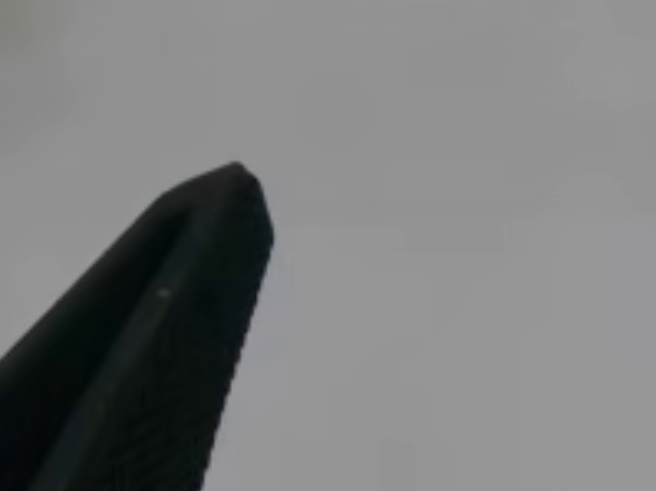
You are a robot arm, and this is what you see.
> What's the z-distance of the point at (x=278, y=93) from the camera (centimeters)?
Approximately 39.6 centimeters.
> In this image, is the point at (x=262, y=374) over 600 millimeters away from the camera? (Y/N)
N.
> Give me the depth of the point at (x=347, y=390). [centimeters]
Approximately 29.3 centimeters.
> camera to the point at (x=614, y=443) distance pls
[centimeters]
Approximately 26.5 centimeters.
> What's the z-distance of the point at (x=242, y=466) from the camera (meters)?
Approximately 0.282 meters.
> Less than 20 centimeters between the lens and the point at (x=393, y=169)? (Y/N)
N.
